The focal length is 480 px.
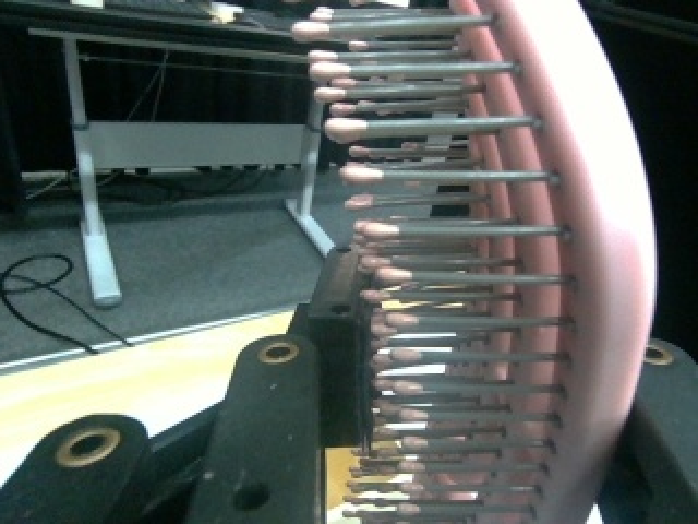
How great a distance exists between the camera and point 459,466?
2.98 inches

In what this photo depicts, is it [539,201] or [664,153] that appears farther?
[664,153]

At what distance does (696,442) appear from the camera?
53 mm

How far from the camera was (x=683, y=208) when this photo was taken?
0.991 meters

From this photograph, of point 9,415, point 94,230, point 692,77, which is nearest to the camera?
point 9,415

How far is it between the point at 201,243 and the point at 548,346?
172.9 cm

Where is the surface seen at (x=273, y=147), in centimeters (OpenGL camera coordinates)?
(-26.6, 41.3, -174.1)

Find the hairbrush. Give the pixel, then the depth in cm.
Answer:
[587,249], 5.5 cm

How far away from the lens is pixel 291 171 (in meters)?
2.297

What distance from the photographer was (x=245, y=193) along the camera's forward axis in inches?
80.93

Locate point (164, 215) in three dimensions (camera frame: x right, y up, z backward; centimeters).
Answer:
(-67.4, 17.3, -181.4)

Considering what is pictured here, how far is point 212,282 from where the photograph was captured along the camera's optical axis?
5.045 ft

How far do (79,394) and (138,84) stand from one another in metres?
1.458

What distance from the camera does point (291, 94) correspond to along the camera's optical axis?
5.942ft

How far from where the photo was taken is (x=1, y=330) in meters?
1.251

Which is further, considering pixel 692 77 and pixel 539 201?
pixel 692 77

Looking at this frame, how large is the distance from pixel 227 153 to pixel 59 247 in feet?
1.959

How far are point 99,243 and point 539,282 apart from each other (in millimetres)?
1687
